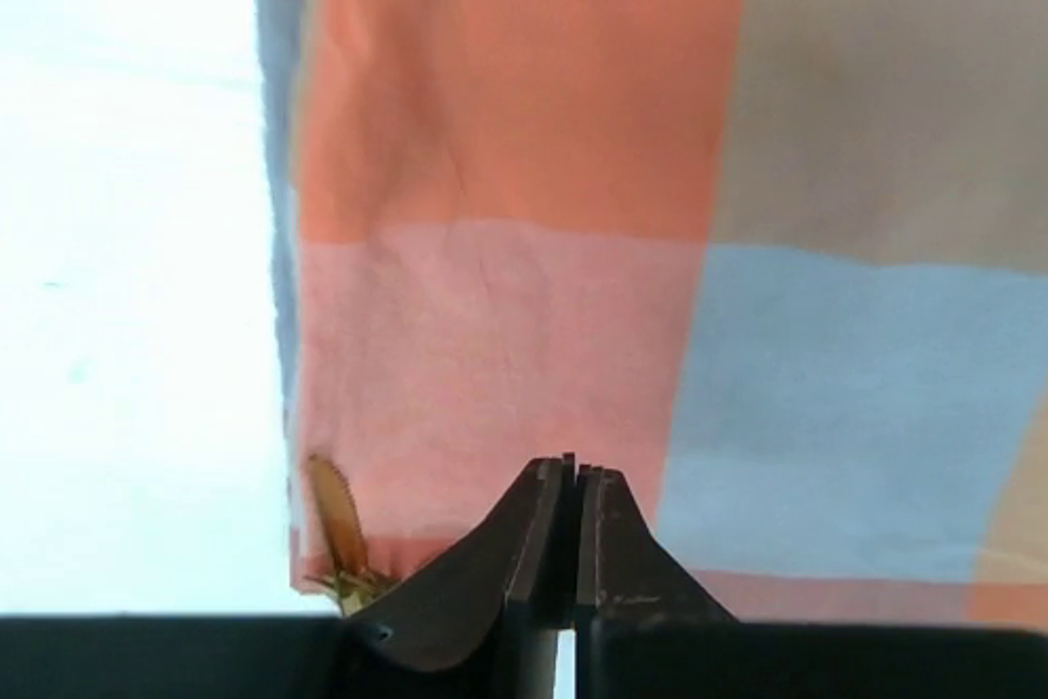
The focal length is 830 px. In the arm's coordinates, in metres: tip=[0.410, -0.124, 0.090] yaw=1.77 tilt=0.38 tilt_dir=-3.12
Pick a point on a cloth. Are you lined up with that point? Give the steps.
Cloth: pixel (837, 205)
Where the gripper would land: (563, 322)
Gap right in the picture: about 0.065 m
Gap up in the picture: about 0.030 m
Picture right, in the arm's axes = (cos(yaw), sin(yaw)) = (cos(1.77), sin(1.77)) = (-0.198, 0.980)
Picture up, in the arm's axes = (-sin(yaw), cos(yaw)) = (-0.980, -0.198)
Move = gap right * picture right + gap up * picture up = 0.065 * (-0.198, 0.980) + 0.030 * (-0.980, -0.198) = (-0.042, 0.058) m
Goal = tip + move = (0.410, -0.124) + (-0.042, 0.058) = (0.368, -0.066) m
Distance to move = sqrt((-0.042)^2 + 0.058^2) = 0.072 m
Lined up (within 0.02 m)? 0.072 >= 0.02, so no
